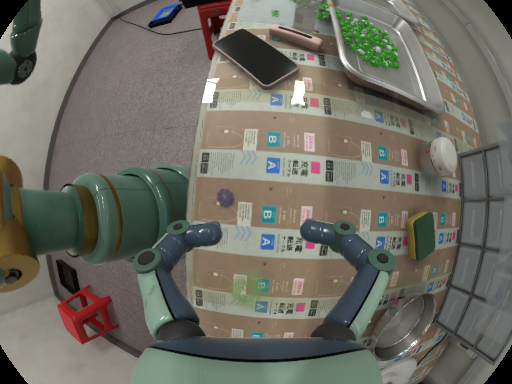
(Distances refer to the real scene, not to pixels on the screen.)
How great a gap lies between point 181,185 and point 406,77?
58.4 centimetres

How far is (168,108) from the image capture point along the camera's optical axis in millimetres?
1027

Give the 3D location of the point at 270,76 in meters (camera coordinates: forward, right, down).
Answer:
(0.232, 0.022, -0.174)

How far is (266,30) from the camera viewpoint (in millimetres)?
250

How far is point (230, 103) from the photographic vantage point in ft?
0.799

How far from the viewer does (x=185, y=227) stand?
0.074m

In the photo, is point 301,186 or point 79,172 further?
point 79,172

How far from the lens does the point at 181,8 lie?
43.85 inches

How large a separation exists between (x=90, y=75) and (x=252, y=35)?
246.7 cm

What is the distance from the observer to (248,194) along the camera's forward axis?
0.234 metres

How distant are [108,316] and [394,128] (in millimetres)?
2006

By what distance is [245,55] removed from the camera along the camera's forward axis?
238 mm

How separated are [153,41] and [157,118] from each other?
3.339ft

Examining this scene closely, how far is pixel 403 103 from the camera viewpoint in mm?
225

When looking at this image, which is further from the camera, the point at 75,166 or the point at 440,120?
the point at 75,166

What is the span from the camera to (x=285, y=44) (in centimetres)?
24.5

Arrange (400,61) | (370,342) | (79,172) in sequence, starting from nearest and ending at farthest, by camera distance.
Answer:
(370,342) → (400,61) → (79,172)

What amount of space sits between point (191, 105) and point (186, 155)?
341 millimetres

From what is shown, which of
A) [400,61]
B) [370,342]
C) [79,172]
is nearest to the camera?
[370,342]

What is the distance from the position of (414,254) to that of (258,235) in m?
0.253

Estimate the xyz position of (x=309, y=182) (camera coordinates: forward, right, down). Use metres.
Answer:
(0.230, 0.071, -0.013)

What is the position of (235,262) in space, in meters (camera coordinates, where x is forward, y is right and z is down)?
(0.230, -0.028, 0.096)
